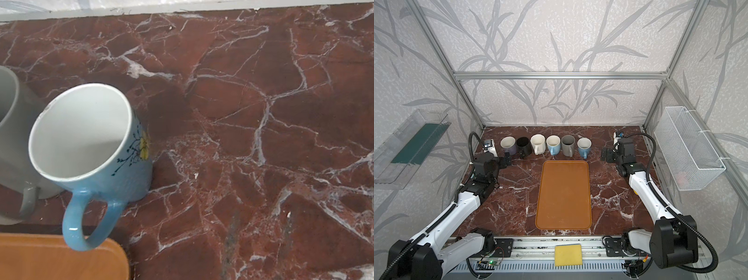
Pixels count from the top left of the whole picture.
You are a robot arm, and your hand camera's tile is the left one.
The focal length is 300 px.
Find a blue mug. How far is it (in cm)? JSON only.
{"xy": [89, 140], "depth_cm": 29.3}
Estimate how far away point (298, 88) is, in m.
0.360
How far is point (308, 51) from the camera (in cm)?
38.4
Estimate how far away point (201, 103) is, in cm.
36.3
